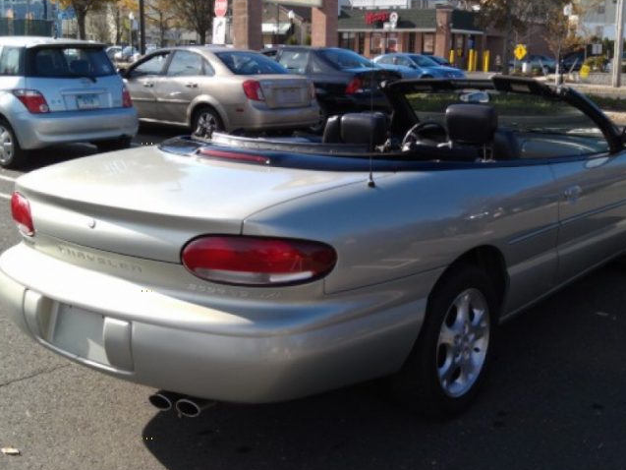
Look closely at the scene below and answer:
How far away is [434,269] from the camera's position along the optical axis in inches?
128

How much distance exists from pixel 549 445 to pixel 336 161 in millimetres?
1476

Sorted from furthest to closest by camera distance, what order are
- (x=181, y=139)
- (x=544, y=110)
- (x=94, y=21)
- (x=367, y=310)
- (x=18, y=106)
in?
(x=94, y=21) > (x=18, y=106) > (x=544, y=110) > (x=181, y=139) > (x=367, y=310)

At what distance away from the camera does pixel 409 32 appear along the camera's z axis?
59.9 metres

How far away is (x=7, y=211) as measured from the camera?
747 centimetres

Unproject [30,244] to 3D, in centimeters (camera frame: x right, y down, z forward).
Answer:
(-122, 4, 352)

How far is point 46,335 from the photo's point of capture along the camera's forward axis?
10.5 ft

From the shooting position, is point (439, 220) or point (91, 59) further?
point (91, 59)

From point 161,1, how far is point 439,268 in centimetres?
4959

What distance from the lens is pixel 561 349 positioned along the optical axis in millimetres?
4342

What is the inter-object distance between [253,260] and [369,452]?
3.39 feet

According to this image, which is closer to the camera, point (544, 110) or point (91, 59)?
point (544, 110)

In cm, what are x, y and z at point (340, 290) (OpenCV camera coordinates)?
(10, 20, 288)

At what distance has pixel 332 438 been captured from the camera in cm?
339

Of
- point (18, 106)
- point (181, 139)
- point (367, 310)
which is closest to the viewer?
point (367, 310)

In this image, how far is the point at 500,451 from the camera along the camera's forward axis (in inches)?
128

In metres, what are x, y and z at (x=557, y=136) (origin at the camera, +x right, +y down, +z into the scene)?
(1.58, -0.64, 5.16)

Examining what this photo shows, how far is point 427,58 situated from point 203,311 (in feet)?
106

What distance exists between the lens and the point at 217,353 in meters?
2.75

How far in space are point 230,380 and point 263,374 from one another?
0.40 ft

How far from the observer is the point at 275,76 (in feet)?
39.4

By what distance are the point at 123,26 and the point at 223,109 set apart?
2574 inches

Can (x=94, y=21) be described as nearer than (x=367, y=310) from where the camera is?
No
